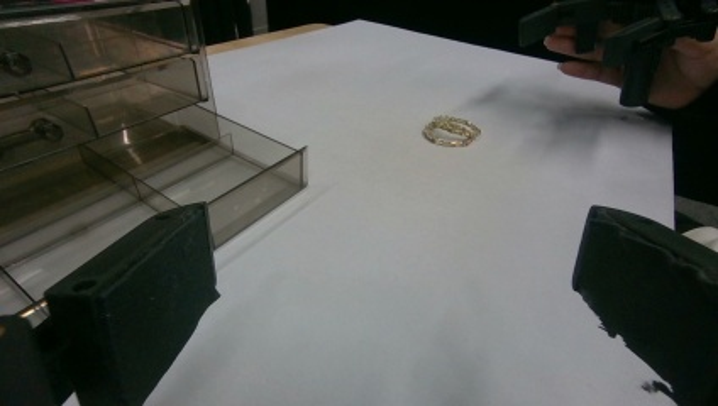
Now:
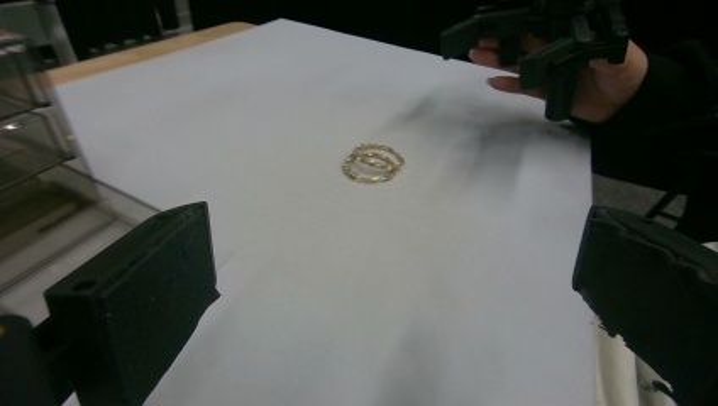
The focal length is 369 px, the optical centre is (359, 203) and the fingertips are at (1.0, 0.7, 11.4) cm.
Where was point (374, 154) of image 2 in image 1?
[452, 124]
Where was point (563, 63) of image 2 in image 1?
[648, 41]
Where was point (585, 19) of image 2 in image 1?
[671, 0]
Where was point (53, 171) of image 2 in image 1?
[186, 113]
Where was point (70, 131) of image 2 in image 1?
[208, 76]
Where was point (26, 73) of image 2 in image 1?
[188, 24]
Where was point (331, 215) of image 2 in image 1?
[414, 167]
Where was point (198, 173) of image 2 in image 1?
[296, 127]
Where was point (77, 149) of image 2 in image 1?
[210, 93]
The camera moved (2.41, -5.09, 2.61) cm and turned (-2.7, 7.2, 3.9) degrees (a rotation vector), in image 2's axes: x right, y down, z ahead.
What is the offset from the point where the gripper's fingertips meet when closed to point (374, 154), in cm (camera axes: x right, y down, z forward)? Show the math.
Same point in image 1: (452, 124)
Lens distortion: small
Corrected for the turn = (452, 124) rotated by (2.7, -7.2, -3.9) degrees = (399, 103)
Disparity in y = 103 − 154 = -51 px
Pixels from centre = 103 − 203 = -100 px
Depth = (focal length × move down − pixels from centre × move ahead) / disparity = (369 × (-5.09) − (-100) × 2.61) / (-51) = (-1878.21 − (-261)) / (-51) = -1617.21 / (-51) = 31.7 cm
Right of the camera = (x − centre x) × depth / focal length = (374 − 359) × 31.7 / 369 = 1.3 cm
Down from the camera = (y − centre y) × depth / focal length = (154 − 203) × 31.7 / 369 = -4.2 cm
From the fingertips = (right, down, depth) − fingertips = (1.3, -4.2, 31.7) − (1.0, 0.7, 11.4) = (0.3, -4.9, 20.3) cm
Would the fingertips close on that exact spot? no
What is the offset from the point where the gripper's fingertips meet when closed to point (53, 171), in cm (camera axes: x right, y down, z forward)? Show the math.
Same point in image 1: (186, 113)
Lens distortion: small
Corrected for the turn = (186, 113) rotated by (2.7, -7.2, -3.9) degrees = (116, 102)
Disparity in y = 102 − 171 = -69 px
Pixels from centre = 102 − 203 = -101 px
Depth = (focal length × move down − pixels from centre × move ahead) / disparity = (369 × (-5.09) − (-101) × 2.61) / (-69) = (-1878.21 − (-263.61)) / (-69) = -1614.6 / (-69) = 23.4 cm
Right of the camera ≈ -19.6 cm
Down from the camera ≈ -2.0 cm
From the fingertips = (right, down, depth) − fingertips = (-19.6, -2.0, 23.4) − (1.0, 0.7, 11.4) = (-20.6, -2.7, 12.0) cm
Would the fingertips close on that exact spot? no
